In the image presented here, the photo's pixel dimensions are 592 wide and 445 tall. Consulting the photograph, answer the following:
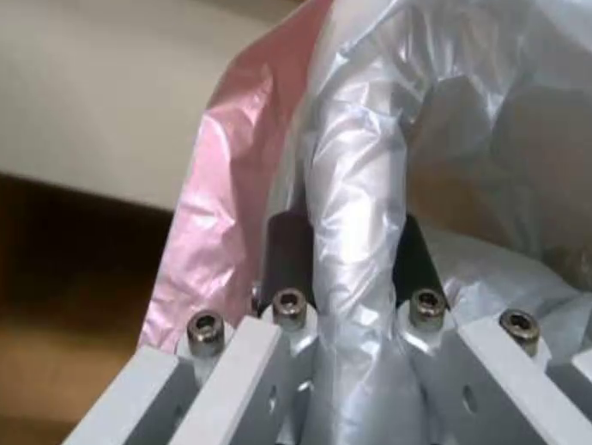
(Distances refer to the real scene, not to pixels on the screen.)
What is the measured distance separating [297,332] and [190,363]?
2.5 centimetres

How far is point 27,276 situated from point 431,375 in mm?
569

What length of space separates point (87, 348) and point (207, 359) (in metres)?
0.459

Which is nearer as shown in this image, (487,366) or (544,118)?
(487,366)

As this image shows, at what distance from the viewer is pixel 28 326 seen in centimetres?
48.3

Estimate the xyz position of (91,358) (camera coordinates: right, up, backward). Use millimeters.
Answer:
(-233, -116, -481)

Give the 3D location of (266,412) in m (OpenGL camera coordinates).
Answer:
(-0.006, -0.028, -0.084)

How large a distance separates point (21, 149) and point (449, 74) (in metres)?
0.287

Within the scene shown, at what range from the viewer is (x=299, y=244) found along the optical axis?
0.120 metres

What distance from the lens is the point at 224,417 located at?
7.2 cm

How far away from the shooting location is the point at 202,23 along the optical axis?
267 mm

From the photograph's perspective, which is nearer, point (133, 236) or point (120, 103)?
point (120, 103)

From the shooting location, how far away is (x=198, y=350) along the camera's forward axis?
9.4 centimetres

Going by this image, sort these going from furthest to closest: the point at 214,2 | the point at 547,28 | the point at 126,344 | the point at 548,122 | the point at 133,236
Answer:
the point at 133,236 → the point at 126,344 → the point at 214,2 → the point at 548,122 → the point at 547,28

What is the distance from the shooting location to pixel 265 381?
0.270 feet

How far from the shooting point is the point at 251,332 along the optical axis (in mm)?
89

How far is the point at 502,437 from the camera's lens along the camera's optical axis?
0.077 m

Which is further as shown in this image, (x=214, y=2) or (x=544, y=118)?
(x=214, y=2)

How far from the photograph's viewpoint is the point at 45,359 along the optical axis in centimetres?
46.4

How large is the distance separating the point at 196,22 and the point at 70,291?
1.253 feet

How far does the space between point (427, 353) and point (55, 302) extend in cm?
53.3

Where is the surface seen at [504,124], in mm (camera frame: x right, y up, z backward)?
(73, 26, -145)

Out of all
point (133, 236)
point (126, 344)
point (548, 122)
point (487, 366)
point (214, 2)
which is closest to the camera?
point (487, 366)
